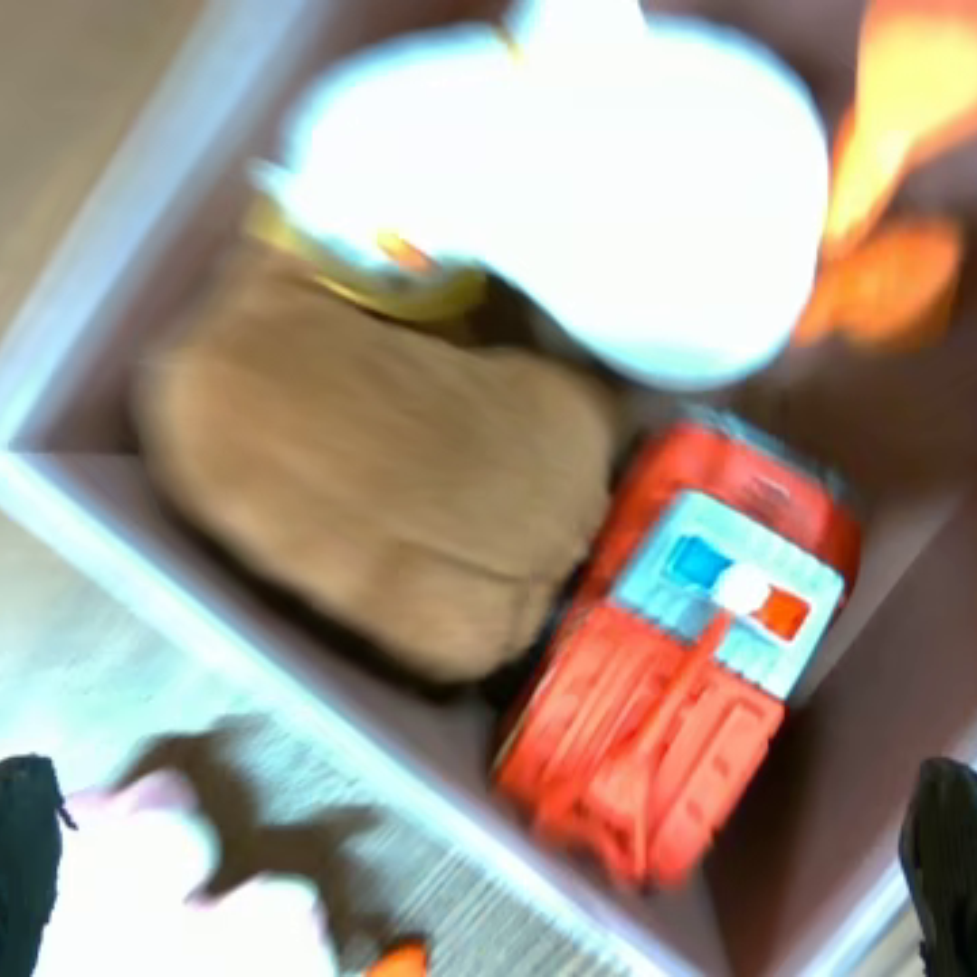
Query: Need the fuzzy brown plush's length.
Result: 10.3 centimetres
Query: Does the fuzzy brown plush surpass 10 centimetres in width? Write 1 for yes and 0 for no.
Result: 0
